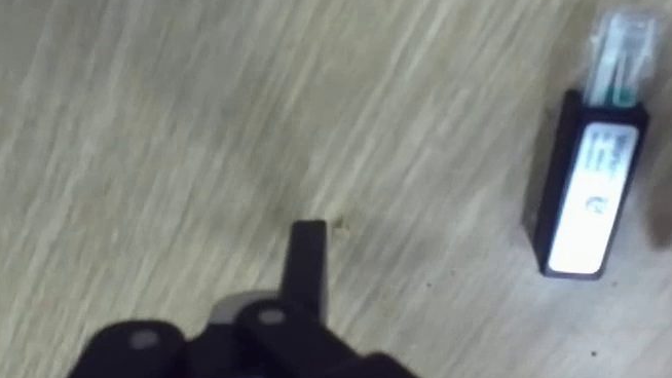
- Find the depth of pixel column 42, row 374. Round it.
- Approximately 0.19m.
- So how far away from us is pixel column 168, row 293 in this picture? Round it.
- The camera is 0.17m from pixel column 168, row 293.
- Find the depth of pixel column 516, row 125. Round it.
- I'd say 0.15m.
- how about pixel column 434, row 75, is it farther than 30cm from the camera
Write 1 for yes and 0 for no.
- 0
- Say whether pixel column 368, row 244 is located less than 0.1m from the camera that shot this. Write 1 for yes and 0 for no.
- 0
